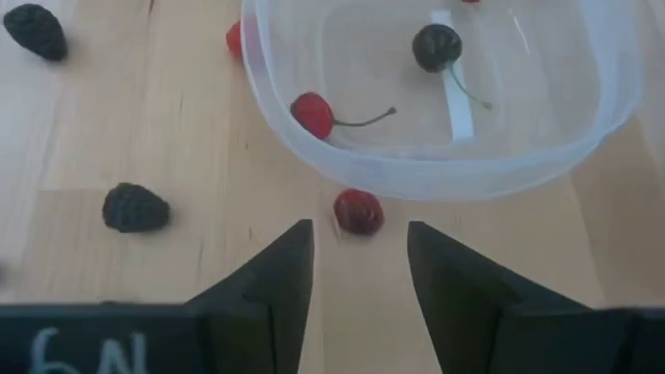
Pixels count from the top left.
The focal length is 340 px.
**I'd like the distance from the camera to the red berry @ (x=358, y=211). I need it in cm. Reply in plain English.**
Looking through the camera, the red berry @ (x=358, y=211) is about 15.8 cm away.

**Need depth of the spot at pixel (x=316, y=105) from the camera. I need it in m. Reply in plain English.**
From where the picture was taken, the spot at pixel (x=316, y=105) is about 0.169 m away.

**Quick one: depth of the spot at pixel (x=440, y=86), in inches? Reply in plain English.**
The spot at pixel (x=440, y=86) has a depth from the camera of 7.6 in.

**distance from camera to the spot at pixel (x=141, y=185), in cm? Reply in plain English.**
Looking through the camera, the spot at pixel (x=141, y=185) is about 17.2 cm away.

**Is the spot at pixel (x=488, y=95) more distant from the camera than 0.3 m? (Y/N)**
N

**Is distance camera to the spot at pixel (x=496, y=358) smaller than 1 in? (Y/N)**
N

